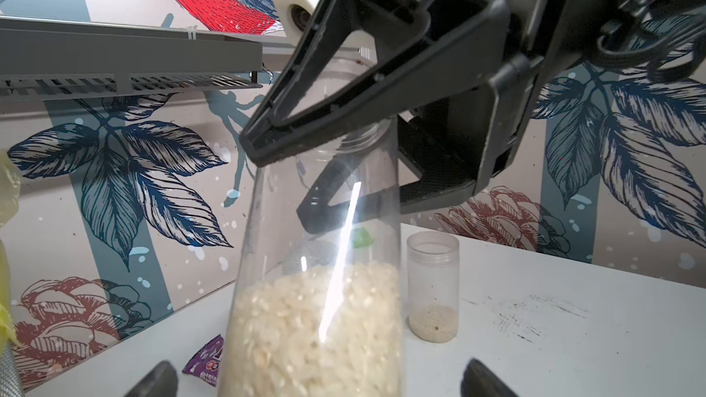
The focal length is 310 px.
Which would be the incorrect pick if the instruction was 'take the one on the right in this view', the purple candy packet near (202, 367) or the jar near (313, 370)? The purple candy packet.
If someone denied that the purple candy packet near (202, 367) is farther from the camera than the jar near (313, 370), would they be wrong or right? Wrong.
From the camera's perspective, is 'to the right of the jar near (313, 370)' a wrong description of where the purple candy packet near (202, 367) is? Yes.
